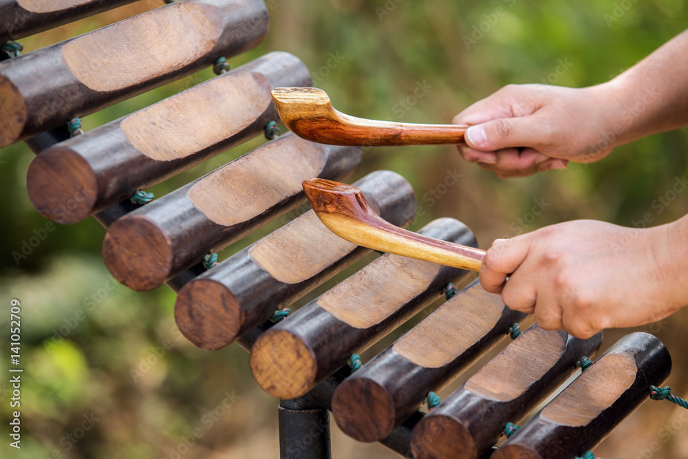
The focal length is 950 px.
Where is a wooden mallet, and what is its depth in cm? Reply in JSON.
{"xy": [353, 129], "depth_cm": 80.9}
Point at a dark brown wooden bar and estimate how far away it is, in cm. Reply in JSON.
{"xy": [158, 140], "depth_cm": 78.6}
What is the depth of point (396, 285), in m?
0.826
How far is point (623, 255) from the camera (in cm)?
71.4
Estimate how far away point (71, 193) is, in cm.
73.6
